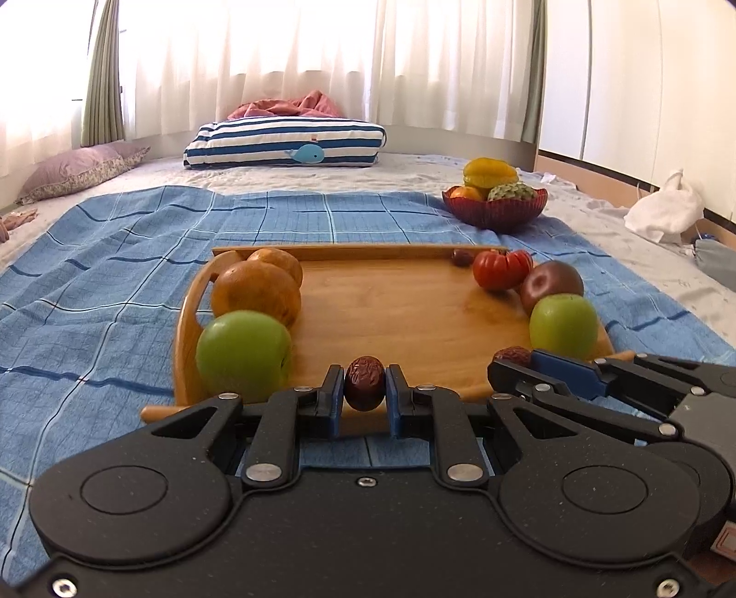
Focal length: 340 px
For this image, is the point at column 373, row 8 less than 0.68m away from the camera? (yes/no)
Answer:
no
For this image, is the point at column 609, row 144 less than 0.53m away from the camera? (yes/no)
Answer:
no
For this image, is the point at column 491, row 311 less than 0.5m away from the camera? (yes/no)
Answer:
yes
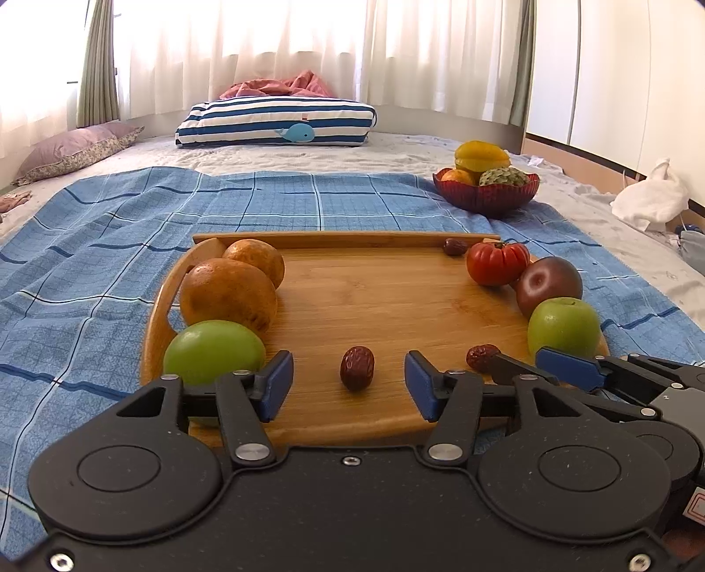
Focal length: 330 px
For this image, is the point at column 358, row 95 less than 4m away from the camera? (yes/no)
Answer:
yes
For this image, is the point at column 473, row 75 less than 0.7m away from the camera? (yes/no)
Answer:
no
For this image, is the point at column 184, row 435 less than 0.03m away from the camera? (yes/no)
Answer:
no
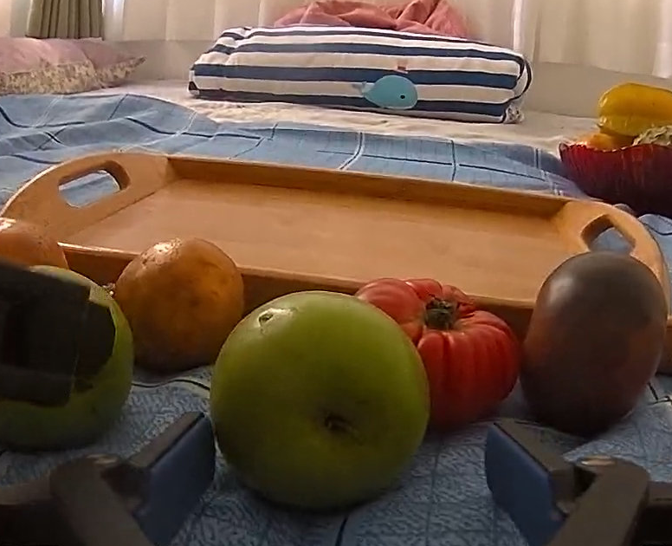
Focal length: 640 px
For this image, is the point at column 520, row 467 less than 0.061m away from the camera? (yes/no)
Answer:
no
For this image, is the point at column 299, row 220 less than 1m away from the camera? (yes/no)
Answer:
yes
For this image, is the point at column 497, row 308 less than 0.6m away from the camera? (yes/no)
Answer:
yes
